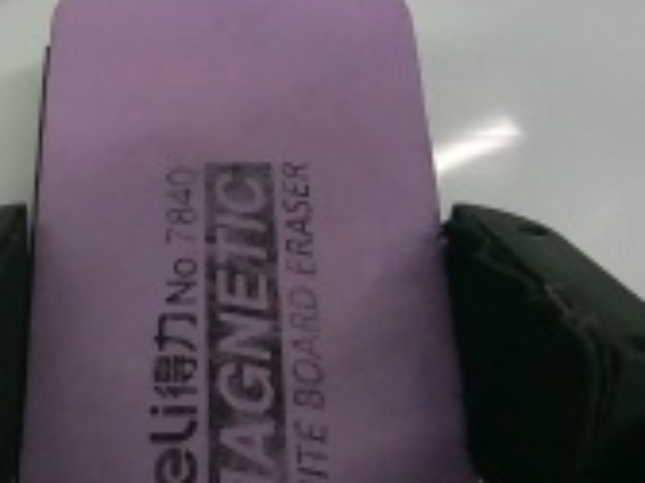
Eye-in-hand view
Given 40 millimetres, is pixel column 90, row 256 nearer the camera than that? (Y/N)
N
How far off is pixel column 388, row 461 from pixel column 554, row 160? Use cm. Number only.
7.8
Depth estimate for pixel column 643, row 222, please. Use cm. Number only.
14.5
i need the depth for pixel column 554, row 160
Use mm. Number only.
147
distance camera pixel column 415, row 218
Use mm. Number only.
96
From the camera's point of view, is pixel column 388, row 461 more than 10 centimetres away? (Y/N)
N
